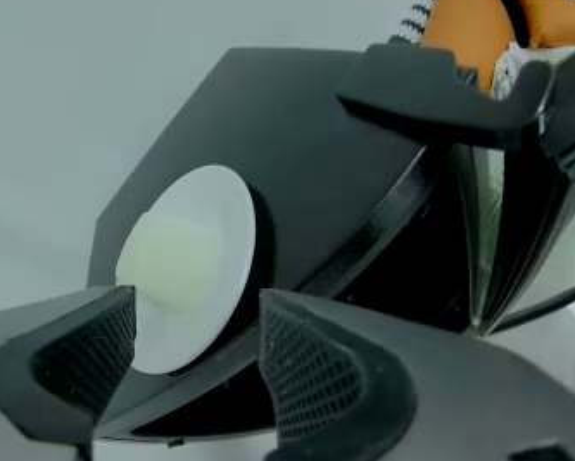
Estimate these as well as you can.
The distance between the camera and the spot at pixel (x=268, y=26) comes out to 44.1 cm.
The distance between the camera and the spot at pixel (x=299, y=397) comes out to 8.5 cm.
The distance between the camera and the spot at pixel (x=239, y=280) comes out to 13.3 cm.
